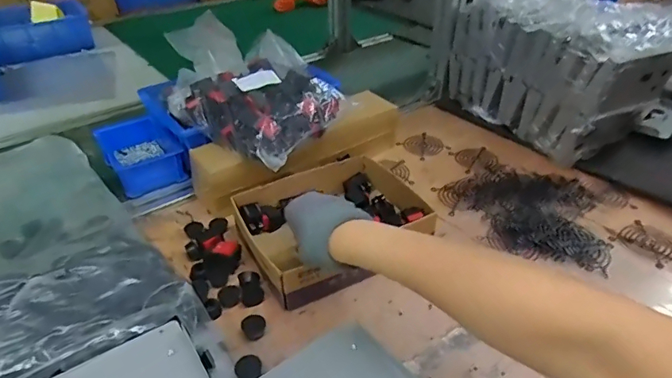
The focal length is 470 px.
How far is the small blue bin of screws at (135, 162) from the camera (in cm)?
73.8
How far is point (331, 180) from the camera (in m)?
0.57
